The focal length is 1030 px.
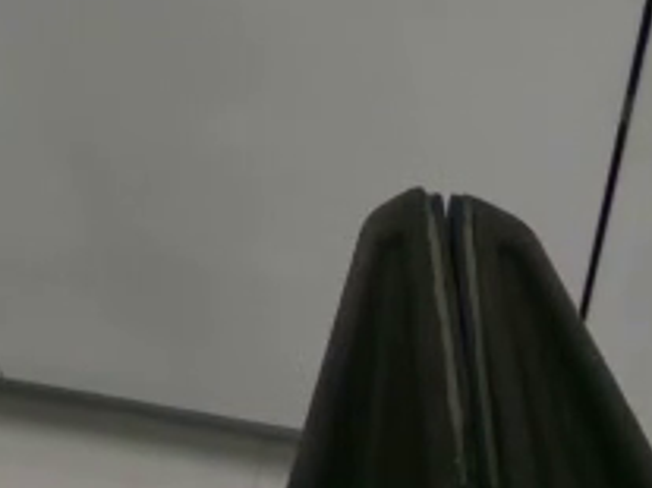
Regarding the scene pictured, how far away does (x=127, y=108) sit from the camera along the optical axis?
523mm

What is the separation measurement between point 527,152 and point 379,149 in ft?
0.240

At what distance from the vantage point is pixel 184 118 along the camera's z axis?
0.521 metres

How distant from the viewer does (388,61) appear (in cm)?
46.8

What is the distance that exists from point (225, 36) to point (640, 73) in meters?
0.190

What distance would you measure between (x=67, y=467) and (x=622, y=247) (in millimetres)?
492

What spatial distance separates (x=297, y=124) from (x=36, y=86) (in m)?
0.135

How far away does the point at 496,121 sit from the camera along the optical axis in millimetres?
482

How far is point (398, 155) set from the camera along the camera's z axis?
0.510 meters

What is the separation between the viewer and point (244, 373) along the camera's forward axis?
686 mm

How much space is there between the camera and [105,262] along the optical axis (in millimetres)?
625

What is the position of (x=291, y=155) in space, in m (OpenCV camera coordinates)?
(-0.017, -0.045, 0.525)

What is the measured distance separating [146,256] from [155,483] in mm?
270

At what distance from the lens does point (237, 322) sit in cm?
64.7

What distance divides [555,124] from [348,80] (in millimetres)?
99

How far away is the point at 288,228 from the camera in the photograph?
1.861ft

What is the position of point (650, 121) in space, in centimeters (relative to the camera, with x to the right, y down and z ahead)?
(15.3, -5.8, 47.6)

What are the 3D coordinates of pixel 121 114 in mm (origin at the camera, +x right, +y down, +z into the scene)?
(-103, -66, 528)
